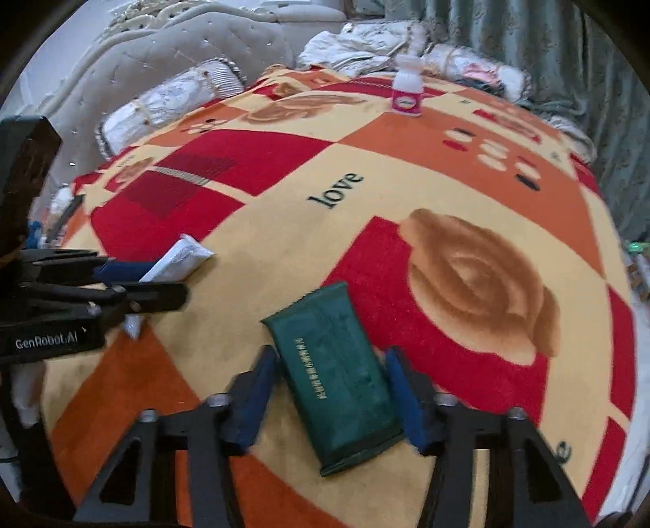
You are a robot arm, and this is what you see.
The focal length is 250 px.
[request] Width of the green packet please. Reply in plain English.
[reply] For the green packet, the width is 3.5 cm.
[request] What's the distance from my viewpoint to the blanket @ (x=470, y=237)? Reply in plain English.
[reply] The distance from the camera to the blanket @ (x=470, y=237) comes out to 12.9 cm.
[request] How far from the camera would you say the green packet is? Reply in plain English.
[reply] Measured from the camera, the green packet is 9.0 cm away.
